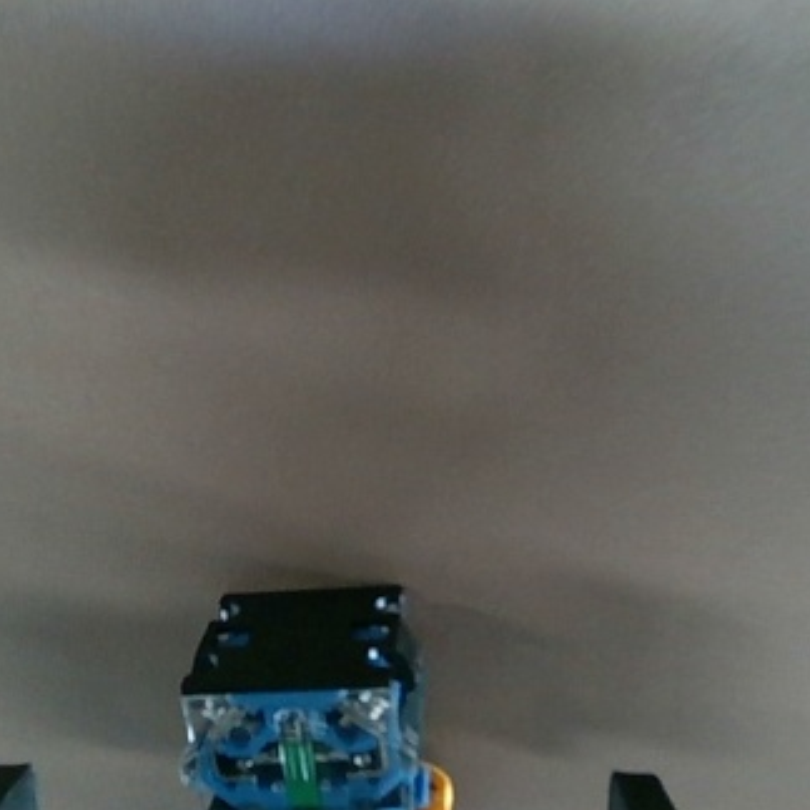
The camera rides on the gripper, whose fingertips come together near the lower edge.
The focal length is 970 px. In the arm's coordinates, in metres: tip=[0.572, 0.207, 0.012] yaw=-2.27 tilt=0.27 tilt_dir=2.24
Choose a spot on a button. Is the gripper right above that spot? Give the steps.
Button: at (314, 776)
Going straight down, the gripper lands at: (331, 793)
Offset right in the image ≈ -0.001 m
Offset up in the image ≈ 0.014 m
Image right, in the arm's axes = (cos(yaw), sin(yaw)) = (cos(-2.27), sin(-2.27)) = (-0.644, -0.765)
Image up, in the arm's axes = (-sin(yaw), cos(yaw)) = (0.765, -0.644)
Move = offset right × image right + offset up × image up = -0.001 × (-0.644, -0.765) + 0.014 × (0.765, -0.644) = (0.011, -0.008) m
Target = tip + move = (0.572, 0.207) + (0.011, -0.008) = (0.583, 0.199) m
Distance to move = √(0.011² + (-0.008)²) = 0.014 m
Lined up (within 0.02 m)? 0.014 < 0.02, so yes
